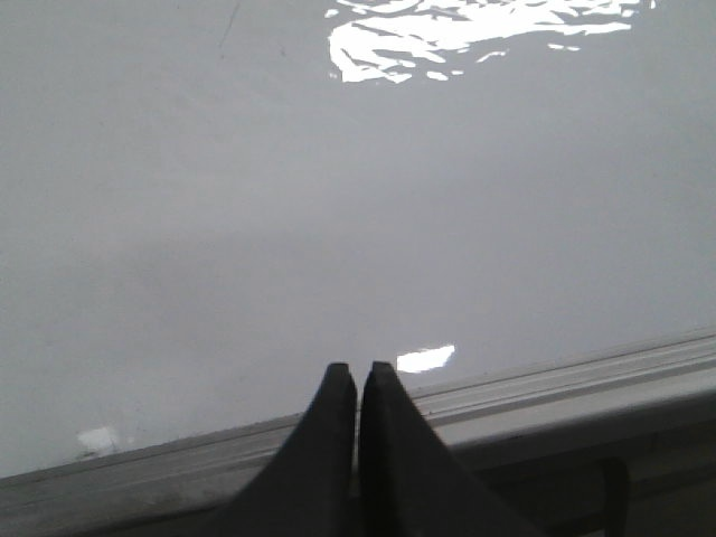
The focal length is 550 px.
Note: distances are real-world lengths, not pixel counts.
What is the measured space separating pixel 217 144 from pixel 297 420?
10.2 centimetres

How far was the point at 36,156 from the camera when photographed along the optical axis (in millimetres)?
191

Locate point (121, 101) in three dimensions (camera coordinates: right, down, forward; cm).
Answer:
(-8.4, -5.2, 19.8)

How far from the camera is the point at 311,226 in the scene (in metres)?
0.202

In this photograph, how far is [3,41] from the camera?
189mm

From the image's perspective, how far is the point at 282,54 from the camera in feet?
0.685

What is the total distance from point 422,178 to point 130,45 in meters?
0.117

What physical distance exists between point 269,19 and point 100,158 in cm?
8.0

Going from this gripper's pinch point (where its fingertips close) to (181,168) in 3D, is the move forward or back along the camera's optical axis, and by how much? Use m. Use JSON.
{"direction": "forward", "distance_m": 0.081}

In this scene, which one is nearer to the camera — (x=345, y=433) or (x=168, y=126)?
(x=345, y=433)

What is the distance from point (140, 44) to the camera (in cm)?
20.1

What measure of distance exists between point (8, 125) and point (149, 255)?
0.064m

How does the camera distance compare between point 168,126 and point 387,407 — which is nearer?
point 387,407

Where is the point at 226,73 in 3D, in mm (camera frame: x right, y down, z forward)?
(-49, -64, 204)

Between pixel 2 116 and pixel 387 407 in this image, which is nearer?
pixel 387 407

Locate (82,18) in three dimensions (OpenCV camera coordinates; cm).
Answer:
(-9.8, -8.1, 19.7)

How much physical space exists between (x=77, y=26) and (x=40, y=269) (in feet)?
0.282

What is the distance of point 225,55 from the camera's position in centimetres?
20.5

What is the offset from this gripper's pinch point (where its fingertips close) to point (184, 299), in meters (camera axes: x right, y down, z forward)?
(-0.060, -0.015, 0.075)

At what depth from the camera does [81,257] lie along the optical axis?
0.189m

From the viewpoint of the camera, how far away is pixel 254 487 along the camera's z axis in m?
0.069

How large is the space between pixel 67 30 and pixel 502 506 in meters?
0.205

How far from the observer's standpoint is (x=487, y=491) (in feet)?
0.236

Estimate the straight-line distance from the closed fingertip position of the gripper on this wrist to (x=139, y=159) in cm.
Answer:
12.8

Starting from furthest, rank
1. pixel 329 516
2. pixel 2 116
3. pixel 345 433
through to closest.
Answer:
pixel 2 116, pixel 345 433, pixel 329 516

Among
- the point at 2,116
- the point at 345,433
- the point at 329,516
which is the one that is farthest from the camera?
the point at 2,116
